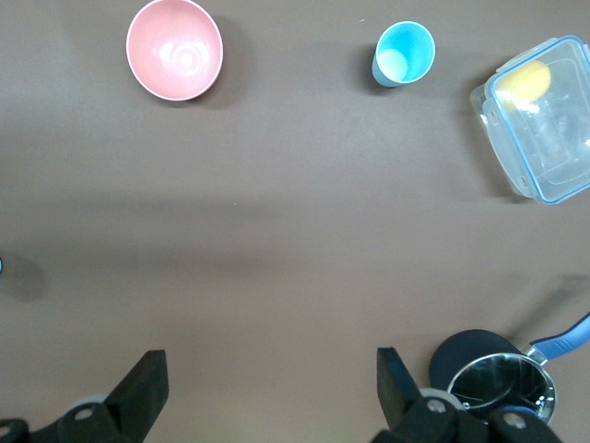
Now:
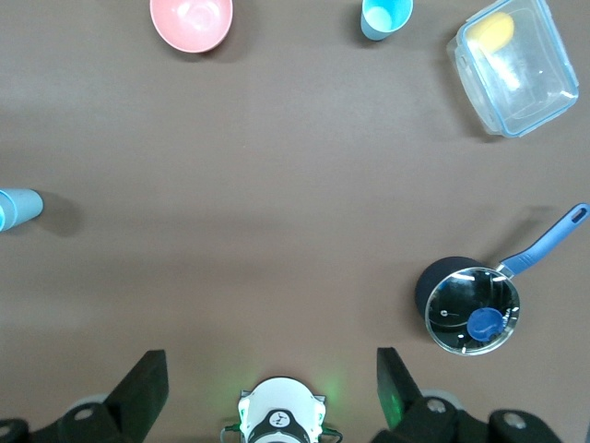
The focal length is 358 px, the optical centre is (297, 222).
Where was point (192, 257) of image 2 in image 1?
[231, 326]
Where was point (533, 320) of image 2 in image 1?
out of view
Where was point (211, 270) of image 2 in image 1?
[253, 342]
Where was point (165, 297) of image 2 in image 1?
[202, 367]
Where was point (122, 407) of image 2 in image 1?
on the gripper
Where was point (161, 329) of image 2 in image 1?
[198, 400]
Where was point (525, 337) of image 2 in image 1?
out of view
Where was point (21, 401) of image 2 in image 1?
out of view
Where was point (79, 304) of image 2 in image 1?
[111, 370]
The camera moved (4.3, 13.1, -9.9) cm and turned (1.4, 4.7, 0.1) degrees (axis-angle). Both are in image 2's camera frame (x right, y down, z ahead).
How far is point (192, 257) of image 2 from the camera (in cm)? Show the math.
Same point in image 1: (231, 326)
Lens distortion: small
With the camera's turn undone = (231, 326) rotated by (-1.4, -4.7, -0.1) degrees = (200, 338)
Shift in y = 338 - 257 = 81 px
Pixels from centre = 338 - 222 = 116 px
Depth = (focal length × move down - pixels from centre × move ahead) / shift = (358 × 13.1 - 116 × (-9.9)) / 81 = (4689.8 - (-1148.4)) / 81 = 5838.2 / 81 = 72.1 cm
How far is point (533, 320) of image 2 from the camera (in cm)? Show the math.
Same point in image 1: out of view, so can't triangulate
Depth by eye ≈ 72.3 cm
